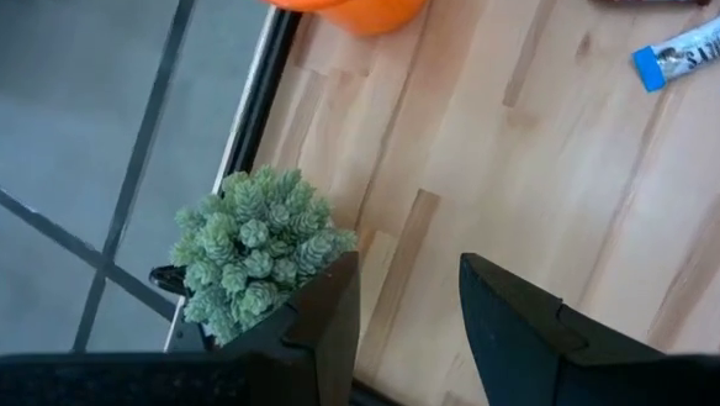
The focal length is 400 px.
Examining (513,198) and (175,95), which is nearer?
(513,198)

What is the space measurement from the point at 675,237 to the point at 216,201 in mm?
363

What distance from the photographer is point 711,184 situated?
29.5 centimetres

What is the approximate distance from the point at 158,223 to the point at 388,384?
4.823 feet

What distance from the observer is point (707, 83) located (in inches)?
11.64

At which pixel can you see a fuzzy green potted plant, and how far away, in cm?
(261, 254), 28.8 cm

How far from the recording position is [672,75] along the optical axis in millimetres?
298

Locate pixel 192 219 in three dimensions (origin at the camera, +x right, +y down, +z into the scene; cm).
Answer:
(-13.7, 1.3, 33.4)

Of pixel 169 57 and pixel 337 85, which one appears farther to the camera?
pixel 169 57

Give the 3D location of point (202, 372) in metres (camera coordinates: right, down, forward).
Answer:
(-0.014, 0.015, 0.036)

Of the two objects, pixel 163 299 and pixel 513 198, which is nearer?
pixel 513 198

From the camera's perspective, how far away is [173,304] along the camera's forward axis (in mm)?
1574

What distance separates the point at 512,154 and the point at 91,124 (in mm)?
1924

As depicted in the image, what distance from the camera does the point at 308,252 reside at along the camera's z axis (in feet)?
0.986

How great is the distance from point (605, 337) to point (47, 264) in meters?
2.317

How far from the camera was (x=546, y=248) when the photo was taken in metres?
0.339

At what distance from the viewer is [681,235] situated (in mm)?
303

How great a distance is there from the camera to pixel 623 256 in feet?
1.042
